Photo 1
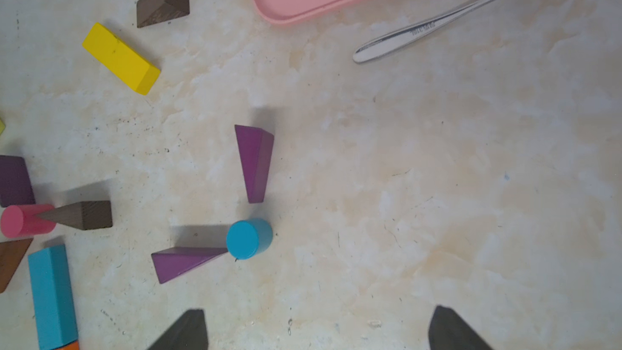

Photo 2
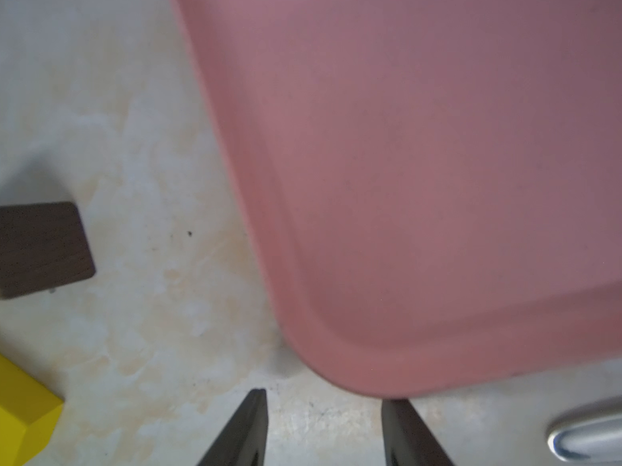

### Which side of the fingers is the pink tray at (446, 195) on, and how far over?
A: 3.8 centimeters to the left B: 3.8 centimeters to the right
B: 3.8 centimeters to the right

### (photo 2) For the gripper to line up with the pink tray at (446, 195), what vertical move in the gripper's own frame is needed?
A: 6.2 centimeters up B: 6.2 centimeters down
A: 6.2 centimeters up

